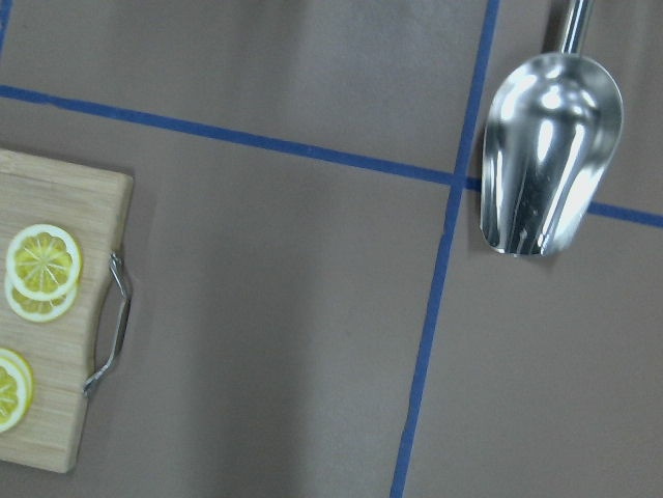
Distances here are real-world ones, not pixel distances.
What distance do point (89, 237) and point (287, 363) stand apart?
0.186 meters

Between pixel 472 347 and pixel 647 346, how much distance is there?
14.0cm

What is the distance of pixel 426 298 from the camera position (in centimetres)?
38.7

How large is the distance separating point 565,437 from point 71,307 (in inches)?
15.90

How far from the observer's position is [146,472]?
1.275ft

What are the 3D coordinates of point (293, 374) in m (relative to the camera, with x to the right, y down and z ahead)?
(-0.032, 0.103, 0.388)

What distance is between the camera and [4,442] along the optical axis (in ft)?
1.232

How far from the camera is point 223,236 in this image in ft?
1.287

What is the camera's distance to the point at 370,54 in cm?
39.3

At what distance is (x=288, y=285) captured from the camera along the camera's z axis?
0.390 metres

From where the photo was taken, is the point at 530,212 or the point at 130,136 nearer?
the point at 530,212

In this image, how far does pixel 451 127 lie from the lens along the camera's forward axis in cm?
39.0

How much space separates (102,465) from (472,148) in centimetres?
39.7

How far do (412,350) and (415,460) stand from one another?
88mm

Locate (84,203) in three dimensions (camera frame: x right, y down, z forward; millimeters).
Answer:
(-196, -34, 378)

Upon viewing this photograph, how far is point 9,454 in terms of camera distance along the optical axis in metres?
0.377

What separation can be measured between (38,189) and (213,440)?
0.245 metres

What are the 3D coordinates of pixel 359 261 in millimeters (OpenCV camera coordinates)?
(22, 12, 389)

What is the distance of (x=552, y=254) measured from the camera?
1.265 ft
